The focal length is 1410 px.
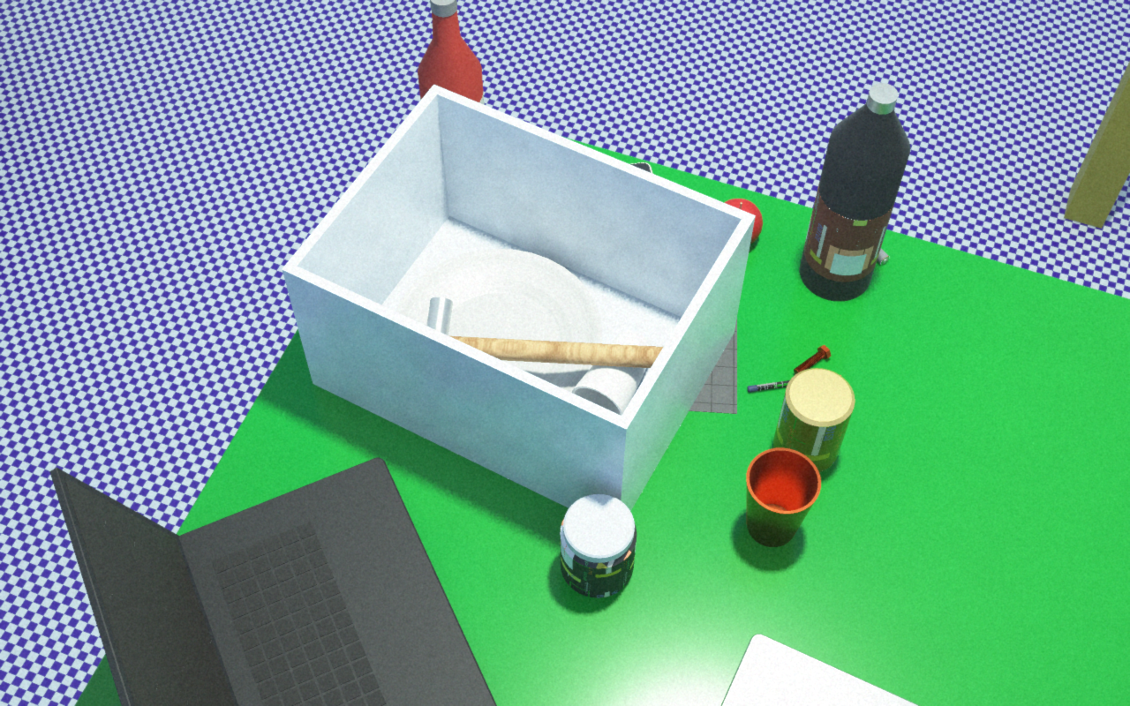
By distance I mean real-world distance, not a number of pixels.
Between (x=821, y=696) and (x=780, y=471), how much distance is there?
237mm

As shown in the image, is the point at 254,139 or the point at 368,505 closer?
the point at 368,505

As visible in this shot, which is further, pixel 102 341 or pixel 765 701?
pixel 102 341

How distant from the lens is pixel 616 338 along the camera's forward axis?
5.291 feet

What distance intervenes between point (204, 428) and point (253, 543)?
1.153 m

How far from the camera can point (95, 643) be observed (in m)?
2.378

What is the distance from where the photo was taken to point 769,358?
1.661m

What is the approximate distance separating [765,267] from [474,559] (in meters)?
0.524

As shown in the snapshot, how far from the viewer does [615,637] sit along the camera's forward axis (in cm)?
146.6

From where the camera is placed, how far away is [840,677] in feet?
4.694

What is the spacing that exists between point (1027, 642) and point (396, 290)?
819mm

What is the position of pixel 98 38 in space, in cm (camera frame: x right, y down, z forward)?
(-105.3, -71.1, 318.0)

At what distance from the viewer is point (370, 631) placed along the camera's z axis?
4.779 ft

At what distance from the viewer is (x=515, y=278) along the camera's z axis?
5.602 feet

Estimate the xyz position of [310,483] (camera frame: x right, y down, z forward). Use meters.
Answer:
(-0.283, 0.145, 1.566)

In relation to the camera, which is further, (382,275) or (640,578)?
(382,275)

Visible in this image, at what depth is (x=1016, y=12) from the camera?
3.236m
